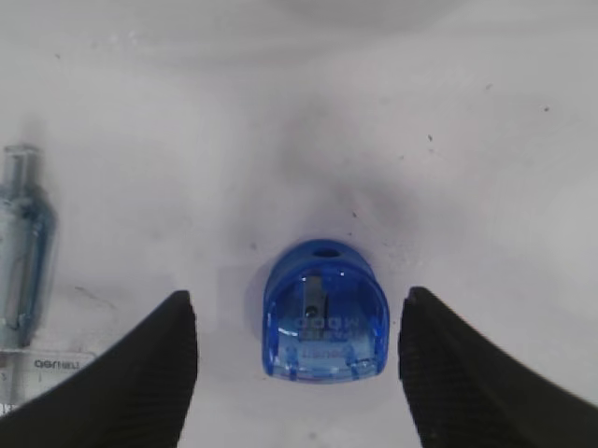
Could you estimate how far pixel (393,421) is from the camera, in cm? Round it.
It's 16 cm away.

i need the depth for pixel (384,354)
Use cm. Round it.
I'd estimate 13 cm.

From this vantage point, how far off is pixel (391,308), in cm? Round it.
About 15 cm.

closer one? pixel (184,106) / pixel (185,425)
Pixel (184,106) is closer.

what depth is pixel (202,326) at
Use cm. Round it.
15 cm or so.

how far away is pixel (184,106) from pixel (185,425)
Use cm. Round it.
About 10 cm apart.

how far away is pixel (404,291) from the camera in this shot
Use cm. Round it.
15 cm.

